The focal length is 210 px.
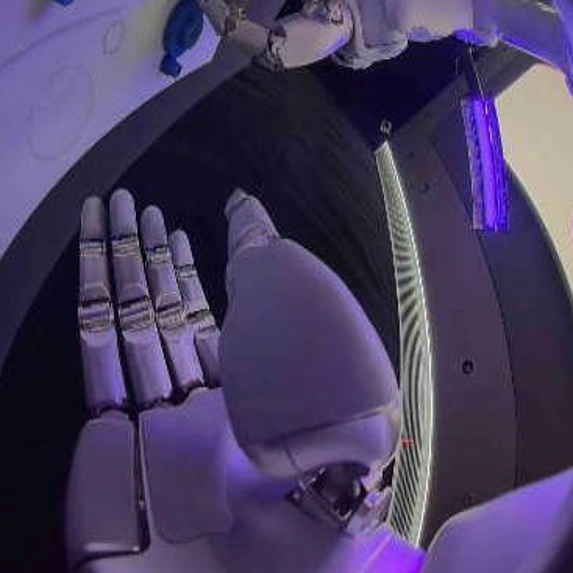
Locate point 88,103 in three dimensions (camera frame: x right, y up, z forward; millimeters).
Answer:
(-155, 118, 90)

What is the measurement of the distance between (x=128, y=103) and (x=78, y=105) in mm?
79

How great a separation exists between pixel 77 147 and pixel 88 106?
1.30 inches

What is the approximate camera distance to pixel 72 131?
8.9 centimetres

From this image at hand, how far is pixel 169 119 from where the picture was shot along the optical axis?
0.290 m

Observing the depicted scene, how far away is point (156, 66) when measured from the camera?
0.150 meters

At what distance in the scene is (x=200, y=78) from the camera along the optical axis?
0.304 meters

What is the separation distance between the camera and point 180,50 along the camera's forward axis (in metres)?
0.150

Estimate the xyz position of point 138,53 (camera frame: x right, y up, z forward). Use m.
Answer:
(-0.129, 0.173, 0.110)

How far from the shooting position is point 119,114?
141 millimetres

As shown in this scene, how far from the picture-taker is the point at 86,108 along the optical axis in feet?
0.300

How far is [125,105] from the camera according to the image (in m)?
0.141

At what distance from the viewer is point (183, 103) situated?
12.18 inches

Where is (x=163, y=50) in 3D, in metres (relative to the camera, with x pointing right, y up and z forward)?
(-0.124, 0.206, 0.141)
